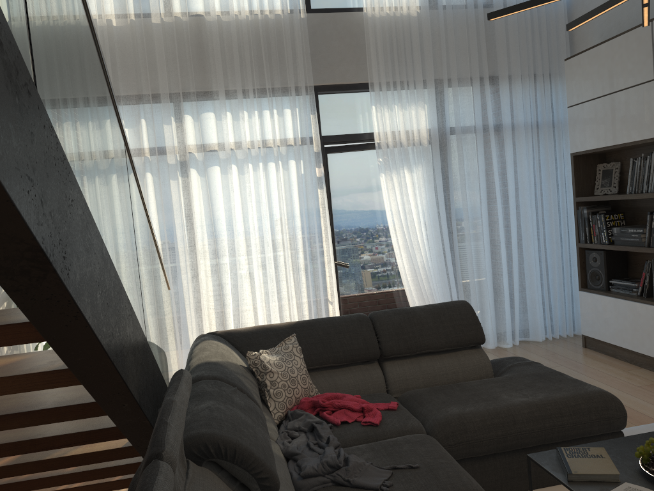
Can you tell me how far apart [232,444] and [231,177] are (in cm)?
321

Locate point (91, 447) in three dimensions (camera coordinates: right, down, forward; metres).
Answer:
(-0.97, 0.83, 2.33)

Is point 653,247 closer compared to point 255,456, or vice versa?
point 255,456

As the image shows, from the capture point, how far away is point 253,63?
15.2ft

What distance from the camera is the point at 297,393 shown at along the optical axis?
2.90 meters

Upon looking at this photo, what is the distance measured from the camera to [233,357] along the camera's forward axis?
2866 mm

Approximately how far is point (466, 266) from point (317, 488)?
340 cm

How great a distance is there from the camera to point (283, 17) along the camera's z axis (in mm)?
4685

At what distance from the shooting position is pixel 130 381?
5.06 ft

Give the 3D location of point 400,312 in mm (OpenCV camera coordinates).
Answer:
(444, 405, 3406)

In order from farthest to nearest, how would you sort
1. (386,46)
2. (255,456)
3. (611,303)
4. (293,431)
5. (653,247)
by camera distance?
(386,46), (611,303), (653,247), (293,431), (255,456)

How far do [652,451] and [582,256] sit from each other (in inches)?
122

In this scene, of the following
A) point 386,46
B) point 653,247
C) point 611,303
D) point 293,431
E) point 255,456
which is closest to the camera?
point 255,456

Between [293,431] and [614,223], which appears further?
[614,223]

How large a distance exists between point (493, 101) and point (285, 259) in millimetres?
2405

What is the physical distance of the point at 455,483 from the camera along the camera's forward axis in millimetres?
1984

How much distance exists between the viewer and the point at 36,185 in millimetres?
914

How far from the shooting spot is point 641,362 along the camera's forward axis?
4.28 metres

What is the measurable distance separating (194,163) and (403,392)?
263 cm

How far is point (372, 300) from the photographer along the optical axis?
17.6 feet

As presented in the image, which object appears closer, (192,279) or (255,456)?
(255,456)

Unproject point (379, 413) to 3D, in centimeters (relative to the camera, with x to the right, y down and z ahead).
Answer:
(25, 79, 265)

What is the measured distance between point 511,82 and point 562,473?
3.87 metres
